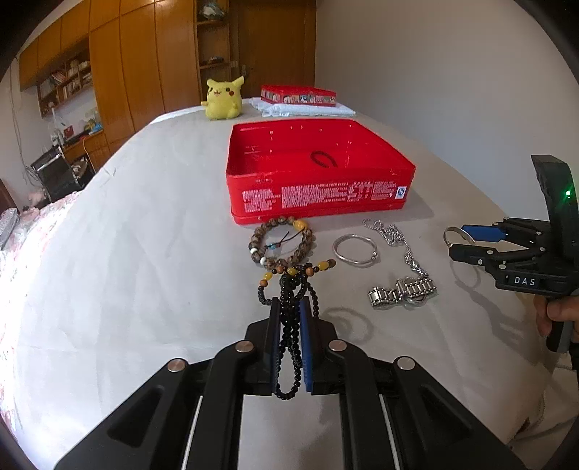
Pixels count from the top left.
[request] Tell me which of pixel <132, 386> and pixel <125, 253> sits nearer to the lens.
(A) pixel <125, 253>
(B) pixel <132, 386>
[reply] B
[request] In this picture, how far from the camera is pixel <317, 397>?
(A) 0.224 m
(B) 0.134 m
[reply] B
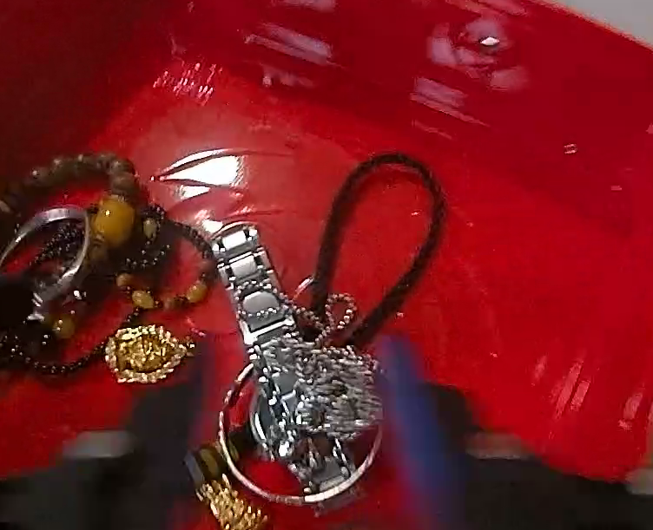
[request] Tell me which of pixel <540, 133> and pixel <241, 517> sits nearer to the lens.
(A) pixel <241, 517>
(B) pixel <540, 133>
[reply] A
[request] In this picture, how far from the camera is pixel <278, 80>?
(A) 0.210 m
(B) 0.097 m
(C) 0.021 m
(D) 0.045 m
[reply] A
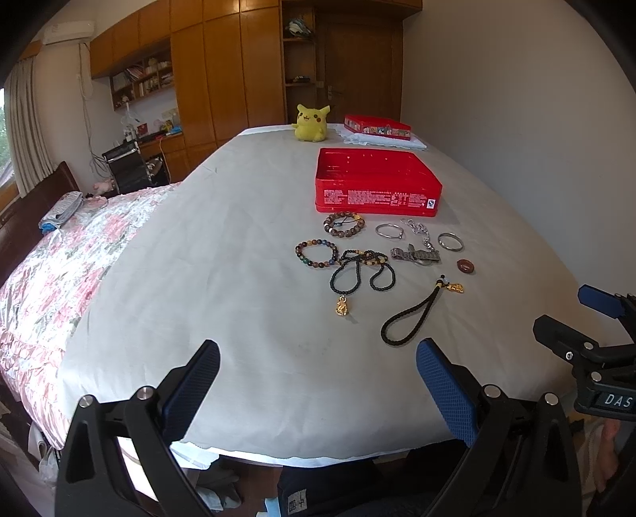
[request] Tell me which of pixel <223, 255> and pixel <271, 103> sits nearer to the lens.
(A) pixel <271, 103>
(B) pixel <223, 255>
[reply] B
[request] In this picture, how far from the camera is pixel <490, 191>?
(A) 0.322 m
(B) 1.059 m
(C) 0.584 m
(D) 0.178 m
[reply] C
